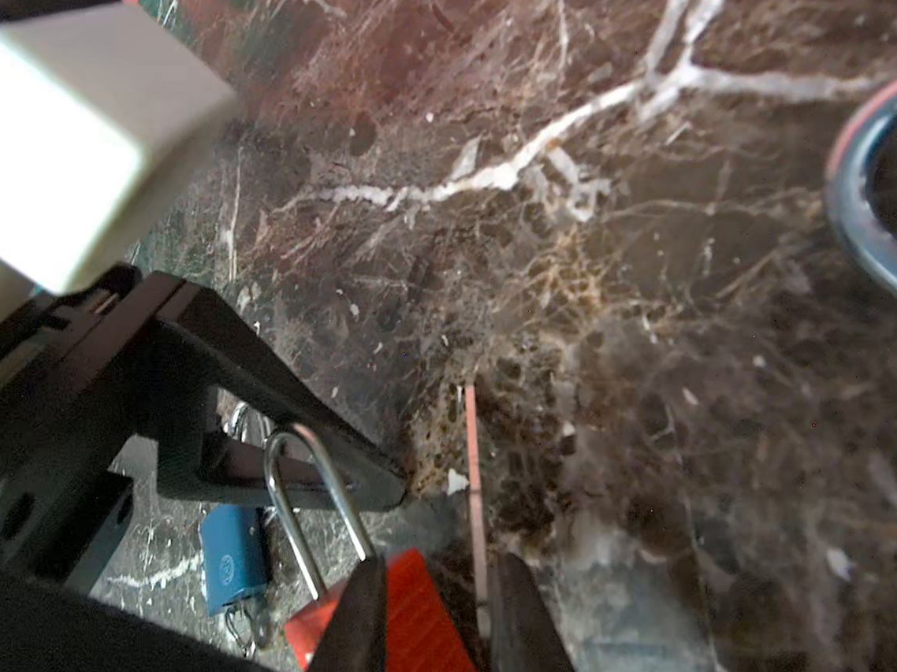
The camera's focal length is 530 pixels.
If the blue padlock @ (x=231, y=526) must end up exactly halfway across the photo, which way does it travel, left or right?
right

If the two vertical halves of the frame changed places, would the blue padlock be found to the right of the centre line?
yes

